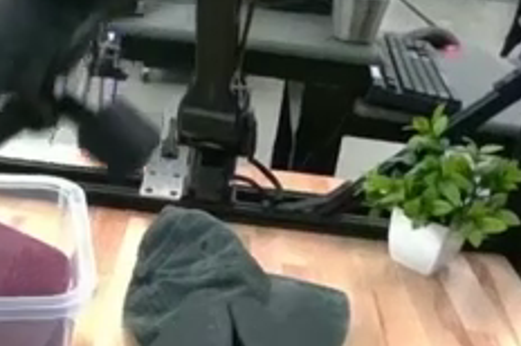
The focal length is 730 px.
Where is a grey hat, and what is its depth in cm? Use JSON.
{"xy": [194, 259], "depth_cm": 69.5}
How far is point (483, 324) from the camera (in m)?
0.720
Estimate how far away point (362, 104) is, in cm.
111.3
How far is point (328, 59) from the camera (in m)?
1.097
